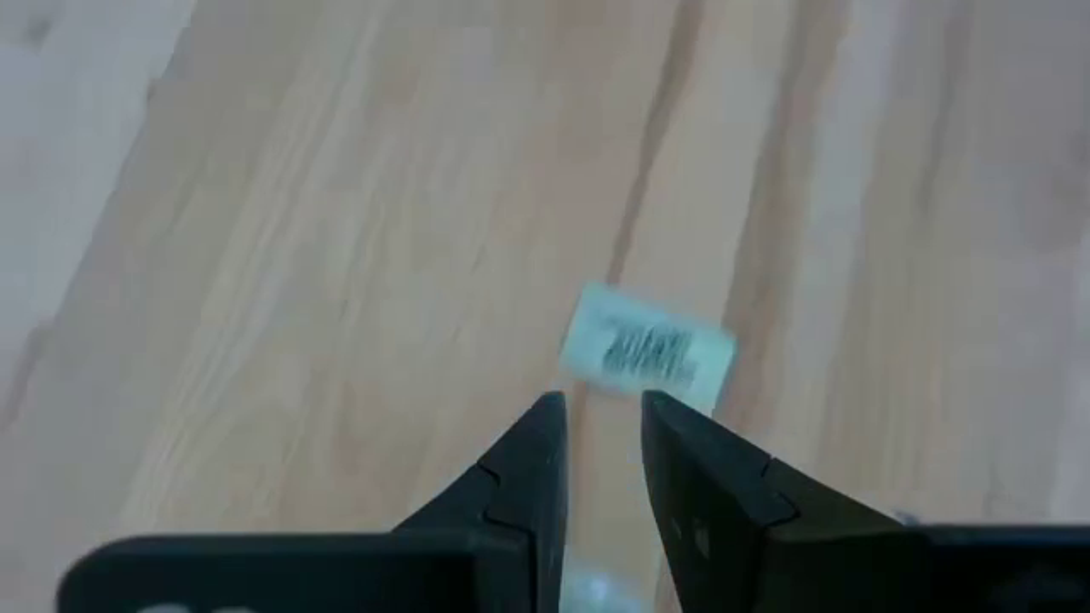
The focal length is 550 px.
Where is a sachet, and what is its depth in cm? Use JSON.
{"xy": [649, 348], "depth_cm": 20.0}
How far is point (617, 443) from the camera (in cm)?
19.6
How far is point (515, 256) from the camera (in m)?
0.20
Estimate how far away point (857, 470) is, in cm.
20.1
